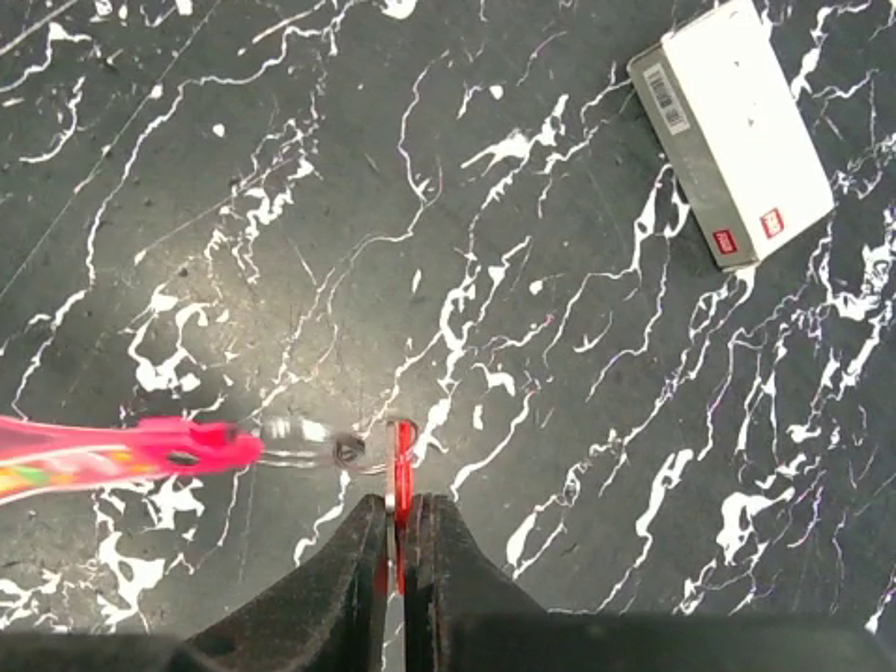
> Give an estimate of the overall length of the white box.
11.1 centimeters
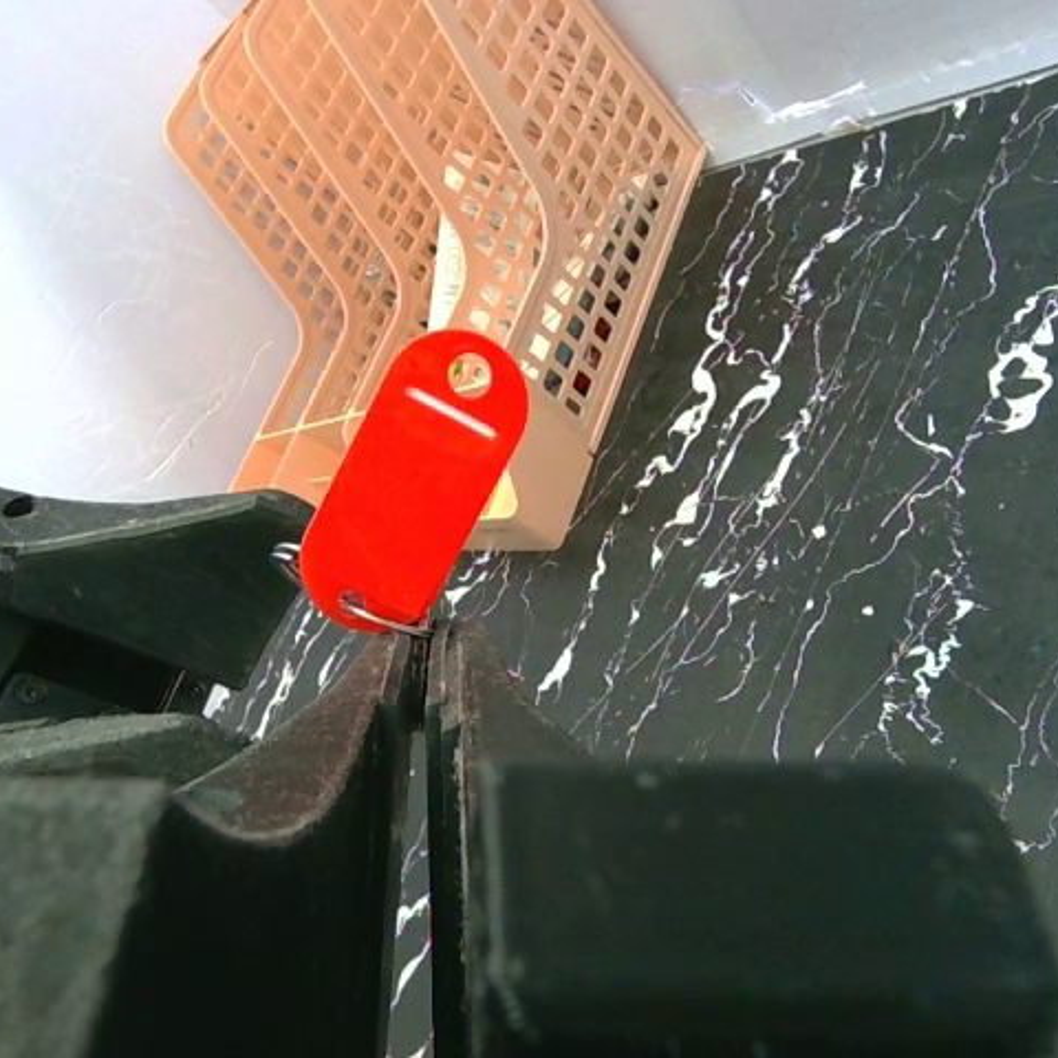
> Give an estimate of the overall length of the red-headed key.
5.2 centimeters
